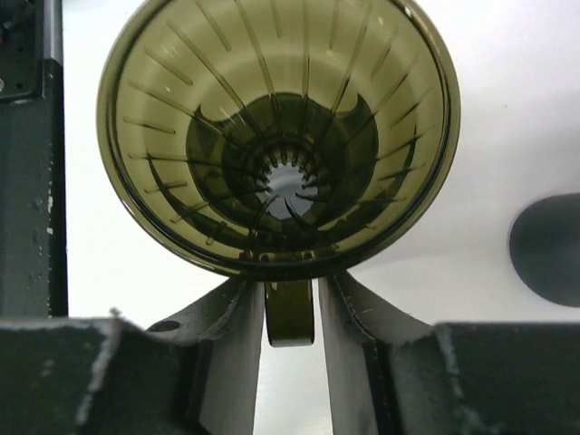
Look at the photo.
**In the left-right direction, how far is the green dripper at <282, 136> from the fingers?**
left by 0.4 cm

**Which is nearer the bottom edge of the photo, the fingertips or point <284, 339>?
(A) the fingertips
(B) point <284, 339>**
(B) point <284, 339>

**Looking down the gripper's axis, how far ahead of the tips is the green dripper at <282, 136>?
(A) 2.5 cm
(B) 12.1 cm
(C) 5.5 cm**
(C) 5.5 cm

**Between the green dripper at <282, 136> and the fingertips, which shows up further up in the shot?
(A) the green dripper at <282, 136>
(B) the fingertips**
(A) the green dripper at <282, 136>

